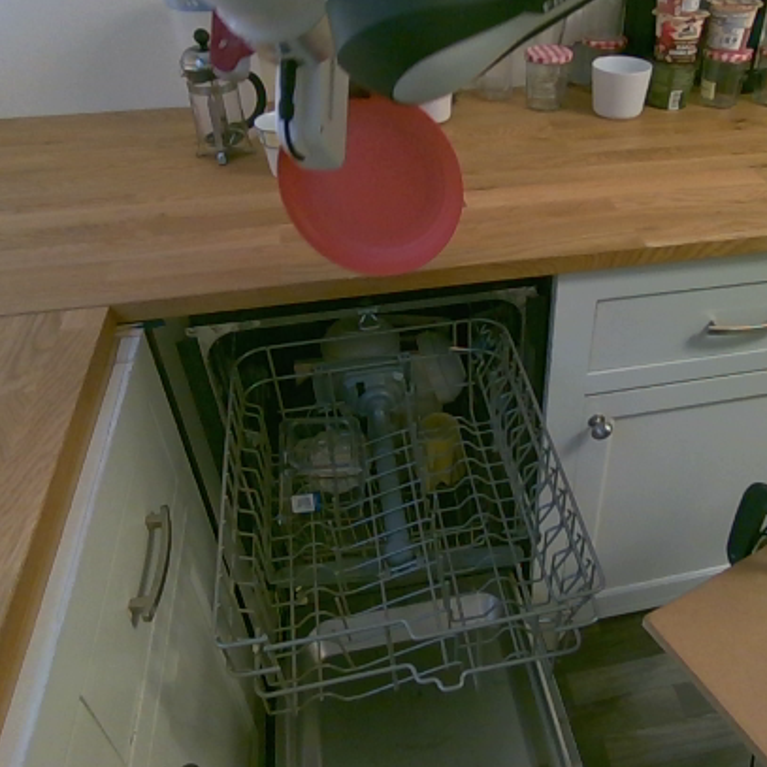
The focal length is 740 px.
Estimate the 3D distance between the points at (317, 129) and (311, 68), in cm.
4.3
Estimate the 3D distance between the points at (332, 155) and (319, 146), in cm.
2.9
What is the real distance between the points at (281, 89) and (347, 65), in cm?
13.5
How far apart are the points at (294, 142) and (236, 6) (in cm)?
12.1
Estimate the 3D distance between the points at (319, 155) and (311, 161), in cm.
1.7
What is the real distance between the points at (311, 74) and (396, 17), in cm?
18.0
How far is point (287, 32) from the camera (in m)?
0.499
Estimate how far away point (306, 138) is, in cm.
56.7
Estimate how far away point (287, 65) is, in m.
0.541
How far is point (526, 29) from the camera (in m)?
0.434
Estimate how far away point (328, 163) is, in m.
0.607
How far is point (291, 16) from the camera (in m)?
0.486
